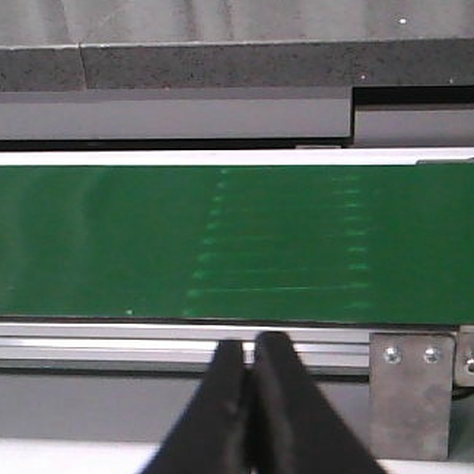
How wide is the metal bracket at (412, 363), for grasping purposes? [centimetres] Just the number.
3.3
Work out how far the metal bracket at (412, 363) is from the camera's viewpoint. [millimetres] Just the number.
294
